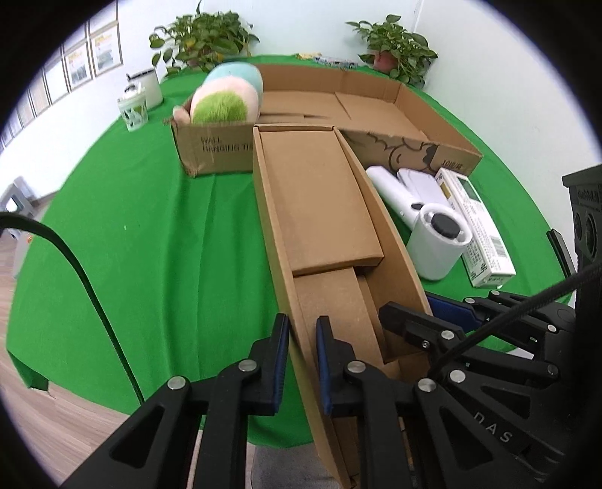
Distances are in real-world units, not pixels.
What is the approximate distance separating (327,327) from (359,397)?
1.81 inches

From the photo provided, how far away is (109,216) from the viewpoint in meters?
0.209

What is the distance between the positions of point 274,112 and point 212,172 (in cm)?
21.3

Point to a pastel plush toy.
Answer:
(225, 97)

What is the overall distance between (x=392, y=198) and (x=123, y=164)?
1.298 feet

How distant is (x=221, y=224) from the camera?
0.722ft

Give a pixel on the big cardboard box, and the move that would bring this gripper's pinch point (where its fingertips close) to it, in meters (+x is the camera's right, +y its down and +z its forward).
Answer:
(214,149), offset (-0.100, -0.160, 0.100)

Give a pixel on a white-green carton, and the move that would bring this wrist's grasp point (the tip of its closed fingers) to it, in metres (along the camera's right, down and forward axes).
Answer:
(478, 226), offset (0.222, -0.075, 0.097)

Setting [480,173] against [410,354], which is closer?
[410,354]

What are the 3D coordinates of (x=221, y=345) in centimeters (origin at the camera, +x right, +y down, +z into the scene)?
(-6.4, 6.8, 16.5)

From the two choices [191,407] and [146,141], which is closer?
[191,407]

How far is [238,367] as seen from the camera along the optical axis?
76mm

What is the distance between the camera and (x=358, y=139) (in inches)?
9.18

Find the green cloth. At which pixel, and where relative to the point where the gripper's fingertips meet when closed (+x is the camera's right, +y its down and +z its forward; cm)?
(151, 244), offset (-15.3, -4.9, 6.8)

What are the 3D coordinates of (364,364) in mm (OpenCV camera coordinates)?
(23, 40, 78)

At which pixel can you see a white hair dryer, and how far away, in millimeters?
[436,240], 185 millimeters

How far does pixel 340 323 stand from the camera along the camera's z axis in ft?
0.482

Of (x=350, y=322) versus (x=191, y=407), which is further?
(x=350, y=322)

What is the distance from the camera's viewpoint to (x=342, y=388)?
71 millimetres

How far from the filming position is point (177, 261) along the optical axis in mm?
192

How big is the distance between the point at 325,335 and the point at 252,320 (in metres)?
0.090

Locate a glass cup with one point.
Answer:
(131, 108)

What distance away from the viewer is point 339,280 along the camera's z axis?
0.528 feet
